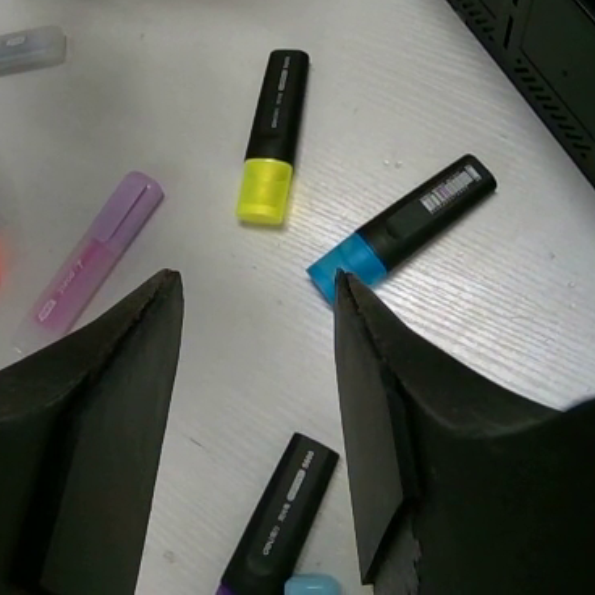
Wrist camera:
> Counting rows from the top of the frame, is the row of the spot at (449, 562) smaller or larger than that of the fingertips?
larger
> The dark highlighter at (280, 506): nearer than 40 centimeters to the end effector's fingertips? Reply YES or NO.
YES
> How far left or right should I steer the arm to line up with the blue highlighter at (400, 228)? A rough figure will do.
right by 6 centimeters
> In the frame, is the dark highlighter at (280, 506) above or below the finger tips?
below
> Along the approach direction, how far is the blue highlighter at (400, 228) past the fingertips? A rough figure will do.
11 centimeters
